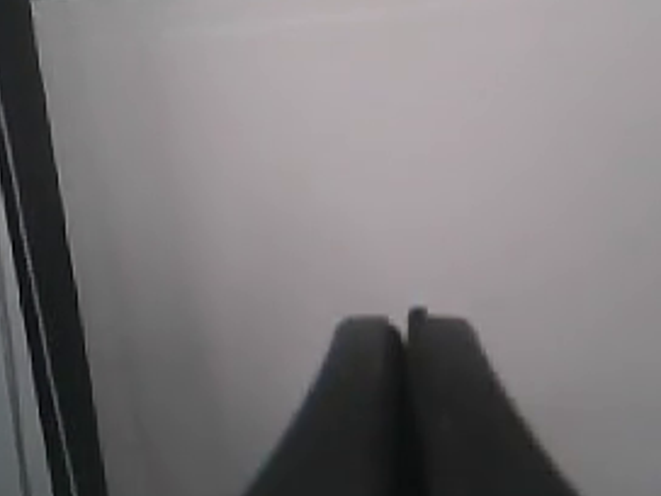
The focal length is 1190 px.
camera range to the spot at column 324, row 161 = 1154 mm
the spot at column 547, row 79 z-depth = 1096 mm
estimated depth of the spot at column 176, row 125 = 1169 mm
distance camera to the spot at column 628, row 54 = 1078 mm
range to the spot at column 304, row 426 = 95 mm
deeper object, the spot at column 390, row 378 vs the spot at column 66, row 341 = the spot at column 66, row 341
